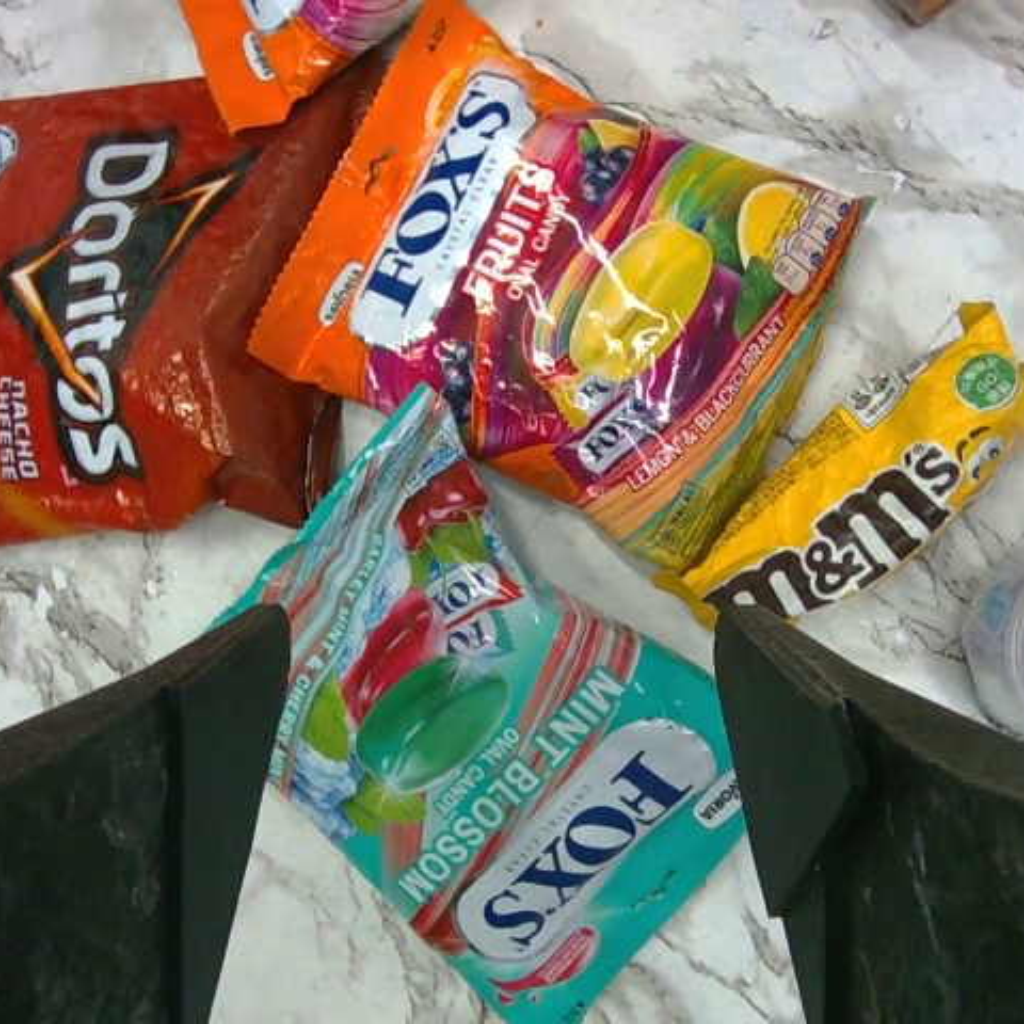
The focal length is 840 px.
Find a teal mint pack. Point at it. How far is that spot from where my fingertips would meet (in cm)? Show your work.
Where the fingertips would meet: at (500, 619), depth ~ 14.9 cm
Teal mint pack: at (504, 756), depth ~ 23.8 cm
Ahead = object depth - fingertip depth = 23.8 - 14.9 = 8.9 cm
Right of the fingertips ~ -0.3 cm
Down from the fingertips ~ 5.0 cm
Distance = sqrt(ahead**2 + right**2 + down**2) = sqrt(8.9**2 + (-0.3)**2 + 5.0**2) = 10.2 cm
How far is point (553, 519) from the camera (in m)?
0.28
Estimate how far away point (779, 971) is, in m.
0.26
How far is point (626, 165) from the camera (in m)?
0.26
